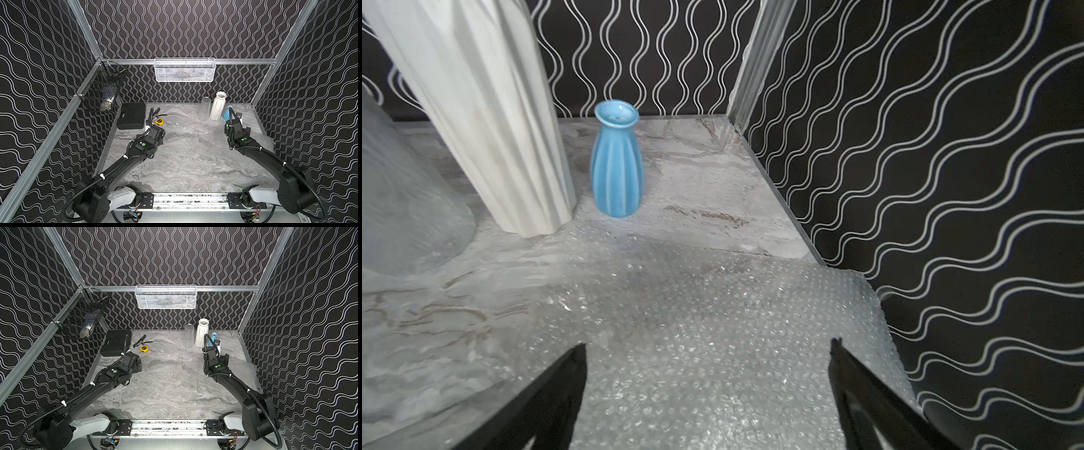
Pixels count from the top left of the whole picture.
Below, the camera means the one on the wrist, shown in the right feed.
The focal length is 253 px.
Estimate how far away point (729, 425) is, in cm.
23.2
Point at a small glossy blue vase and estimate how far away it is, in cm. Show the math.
Pixel: (615, 170)
Edges: (611, 100), (620, 217)
Size in pixels = √((620 - 611)² + (217 - 100)²) = 117 px
Physical size ≈ 12.2 cm
Depth = focal length × physical size / size in pixels = 253 × 12.2 / 117 = 26.4 cm
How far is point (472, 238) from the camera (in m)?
0.263
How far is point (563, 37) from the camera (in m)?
0.343
